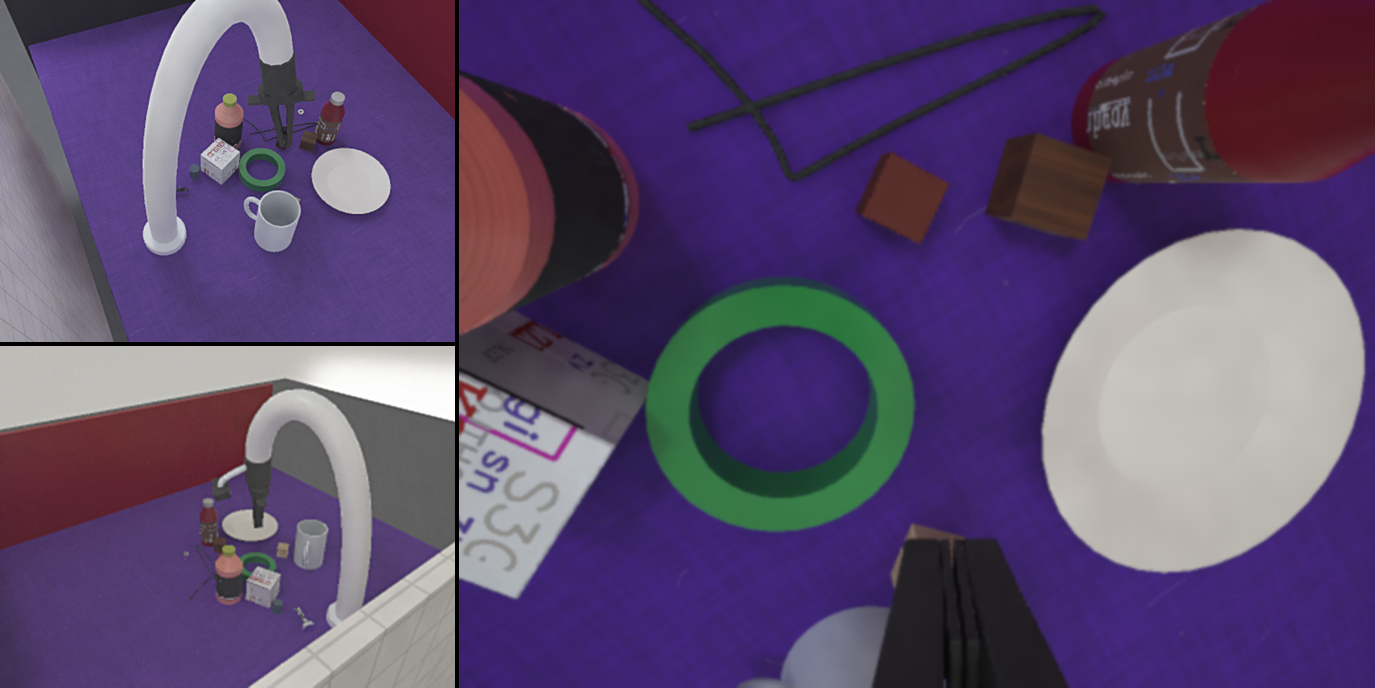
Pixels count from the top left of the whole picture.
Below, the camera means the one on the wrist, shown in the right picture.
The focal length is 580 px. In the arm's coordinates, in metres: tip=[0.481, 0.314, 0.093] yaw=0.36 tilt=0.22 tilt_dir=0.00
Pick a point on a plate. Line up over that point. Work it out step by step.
Plate: pixel (1203, 401)
Spot straight below the gripper: (885, 423)
Offset right in the image ~ 0.173 m
Offset up in the image ~ -0.011 m (measured parallel to the ground, though from here the point appears above the landing spot)
Image right, in the arm's axes = (cos(yaw), sin(yaw)) = (cos(0.36), sin(0.36)) = (0.936, 0.352)
Image up, in the arm's axes = (-sin(yaw), cos(yaw)) = (-0.352, 0.936)
Move = offset right * image right + offset up * image up = 0.173 * (0.936, 0.352) + (-0.011) * (-0.352, 0.936) = (0.166, 0.051) m
New position = tip + move = (0.481, 0.314) + (0.166, 0.051) = (0.647, 0.365) m
Distance to move = sqrt(0.166**2 + 0.051**2) = 0.174 m
Already lined up (within 0.02 m)? 0.174 >= 0.02, so no
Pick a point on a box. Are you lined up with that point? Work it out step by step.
Box: pixel (529, 442)
Spot straight below the gripper: (885, 423)
Offset right in the image ~ -0.119 m
Offset up in the image ~ 0.021 m (measured parallel to the ground, though from here the point appears below the landing spot)
Image right, in the arm's axes = (cos(yaw), sin(yaw)) = (cos(0.36), sin(0.36)) = (0.936, 0.352)
Image up, in the arm's axes = (-sin(yaw), cos(yaw)) = (-0.352, 0.936)
Move = offset right * image right + offset up * image up = -0.119 * (0.936, 0.352) + 0.021 * (-0.352, 0.936) = (-0.119, -0.022) m
New position = tip + move = (0.481, 0.314) + (-0.119, -0.022) = (0.362, 0.292) m
Distance to move = sqrt((-0.119)**2 + (-0.022)**2) = 0.121 m
Lined up (within 0.02 m)? 0.121 >= 0.02, so no
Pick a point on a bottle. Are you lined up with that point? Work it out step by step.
Bottle: pixel (1240, 99)
Spot straight below the gripper: (885, 423)
Offset right in the image ~ 0.089 m
Offset up in the image ~ 0.122 m
Image right, in the arm's axes = (cos(yaw), sin(yaw)) = (cos(0.36), sin(0.36)) = (0.936, 0.352)
Image up, in the arm's axes = (-sin(yaw), cos(yaw)) = (-0.352, 0.936)
Move = offset right * image right + offset up * image up = 0.089 * (0.936, 0.352) + 0.122 * (-0.352, 0.936) = (0.040, 0.146) m
New position = tip + move = (0.481, 0.314) + (0.040, 0.146) = (0.521, 0.460) m
Distance to move = sqrt(0.040**2 + 0.146**2) = 0.151 m
Lined up (within 0.02 m)? 0.151 >= 0.02, so no
